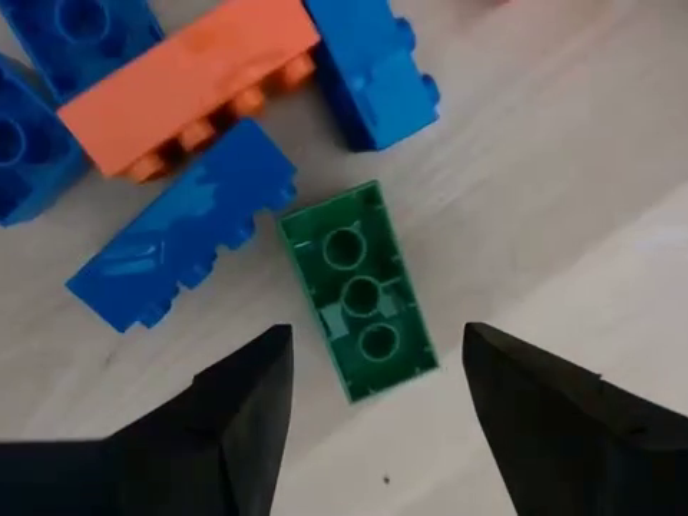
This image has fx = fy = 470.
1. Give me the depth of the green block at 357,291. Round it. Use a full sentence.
The estimated depth of the green block at 357,291 from the camera is 14 cm.
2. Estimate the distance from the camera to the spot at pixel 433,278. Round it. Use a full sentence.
The spot at pixel 433,278 sits 17 cm from the camera.
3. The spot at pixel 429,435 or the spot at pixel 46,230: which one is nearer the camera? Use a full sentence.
Comparing the spot at pixel 429,435 and the spot at pixel 46,230, the smaller distance from the camera belongs to the spot at pixel 46,230.
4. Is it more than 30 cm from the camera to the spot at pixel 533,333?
no
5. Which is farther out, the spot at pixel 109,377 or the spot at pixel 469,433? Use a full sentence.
Seen from the camera, of the spot at pixel 109,377 and the spot at pixel 469,433 the further one is the spot at pixel 469,433.
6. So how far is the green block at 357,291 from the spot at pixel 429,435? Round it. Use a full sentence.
The direct distance between the green block at 357,291 and the spot at pixel 429,435 works out to 8 cm.
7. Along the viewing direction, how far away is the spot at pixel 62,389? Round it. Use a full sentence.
The depth of the spot at pixel 62,389 is 15 cm.
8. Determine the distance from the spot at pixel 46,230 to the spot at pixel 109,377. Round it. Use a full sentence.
Taking depth into account, the spot at pixel 46,230 and the spot at pixel 109,377 are 5 cm apart.
